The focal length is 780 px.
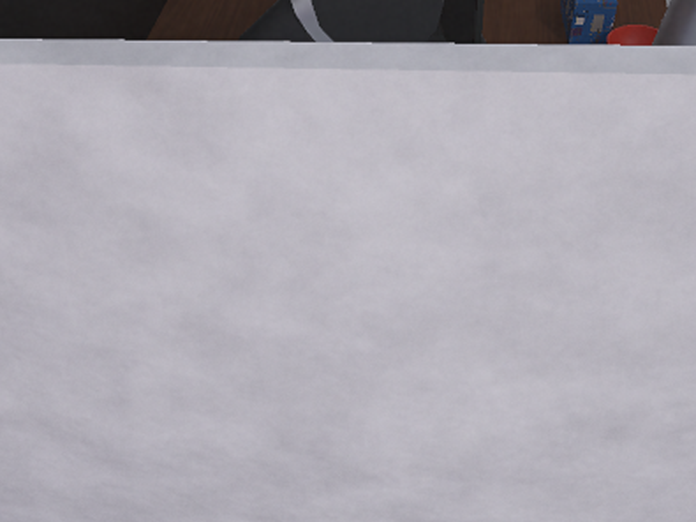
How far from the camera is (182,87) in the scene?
344mm

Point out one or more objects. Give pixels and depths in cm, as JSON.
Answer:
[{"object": "box", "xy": [587, 4], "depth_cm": 115.8}]

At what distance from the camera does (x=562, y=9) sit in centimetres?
126.1

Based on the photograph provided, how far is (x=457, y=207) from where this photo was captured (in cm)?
37.4

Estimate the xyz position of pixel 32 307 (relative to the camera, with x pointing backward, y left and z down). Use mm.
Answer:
(-482, 196, 29)

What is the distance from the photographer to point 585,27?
3.886 ft

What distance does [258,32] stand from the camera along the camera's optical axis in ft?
2.177

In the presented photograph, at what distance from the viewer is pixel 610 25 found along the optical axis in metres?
1.180

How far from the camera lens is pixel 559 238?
38.0cm

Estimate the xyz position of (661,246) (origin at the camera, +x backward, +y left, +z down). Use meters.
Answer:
(-0.374, -0.151, -0.007)

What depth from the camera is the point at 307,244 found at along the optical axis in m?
0.407

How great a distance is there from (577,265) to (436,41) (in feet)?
2.964
